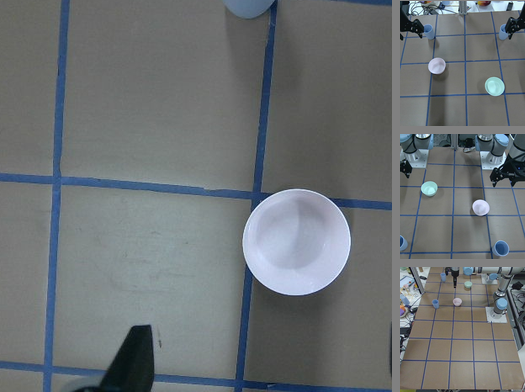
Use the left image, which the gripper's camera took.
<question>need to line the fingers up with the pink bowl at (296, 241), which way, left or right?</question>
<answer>Right!</answer>
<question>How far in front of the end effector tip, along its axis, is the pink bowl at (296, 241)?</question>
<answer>Approximately 311 mm.</answer>
